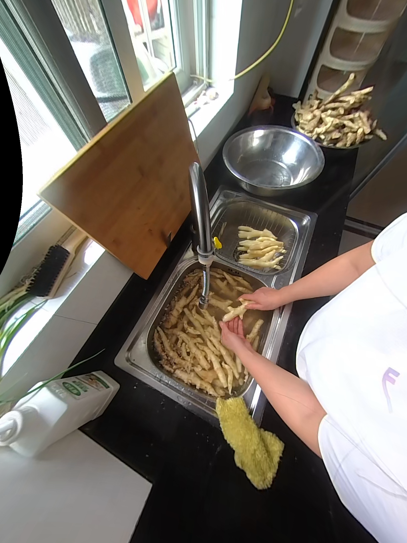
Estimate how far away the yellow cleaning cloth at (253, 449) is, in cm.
41.2
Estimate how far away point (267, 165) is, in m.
0.68
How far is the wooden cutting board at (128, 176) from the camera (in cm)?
43.2
